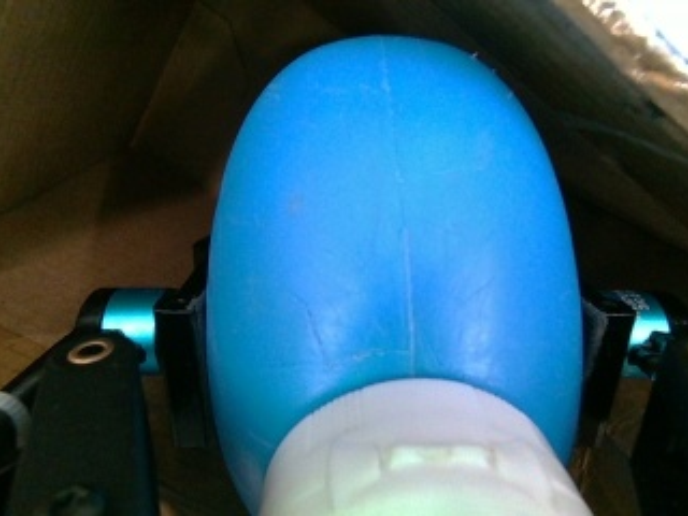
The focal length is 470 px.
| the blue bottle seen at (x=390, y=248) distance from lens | 7.0 centimeters. |
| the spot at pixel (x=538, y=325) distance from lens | 7.4 centimeters. |
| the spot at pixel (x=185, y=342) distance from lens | 8.2 centimeters. |
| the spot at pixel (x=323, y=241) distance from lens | 7.2 centimeters. |
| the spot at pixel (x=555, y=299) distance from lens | 7.6 centimeters. |
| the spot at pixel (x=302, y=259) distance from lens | 7.2 centimeters. |
